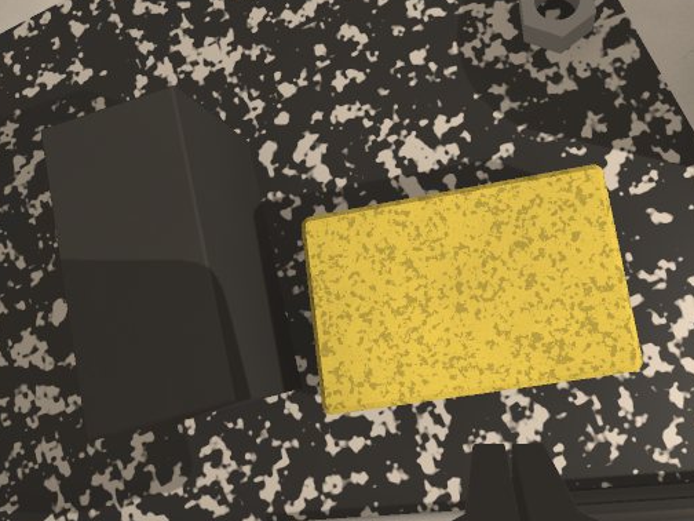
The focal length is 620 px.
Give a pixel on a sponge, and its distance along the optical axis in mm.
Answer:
(468,292), 188 mm

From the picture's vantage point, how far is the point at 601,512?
0.19 m

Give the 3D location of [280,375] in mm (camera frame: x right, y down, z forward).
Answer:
(-22, 39, 219)

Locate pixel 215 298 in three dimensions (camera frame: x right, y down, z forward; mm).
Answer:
(-38, 11, 189)

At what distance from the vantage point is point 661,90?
214 mm

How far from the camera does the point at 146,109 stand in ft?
0.67

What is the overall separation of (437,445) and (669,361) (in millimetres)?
86

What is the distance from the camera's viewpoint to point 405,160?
0.24 metres

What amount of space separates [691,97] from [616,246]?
0.08 meters

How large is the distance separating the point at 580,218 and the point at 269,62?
0.474ft

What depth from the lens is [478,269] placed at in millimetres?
188

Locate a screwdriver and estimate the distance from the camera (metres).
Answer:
[599,503], 0.191 metres

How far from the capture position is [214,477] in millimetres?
241

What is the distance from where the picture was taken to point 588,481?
8.04 inches

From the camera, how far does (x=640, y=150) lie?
0.21 metres
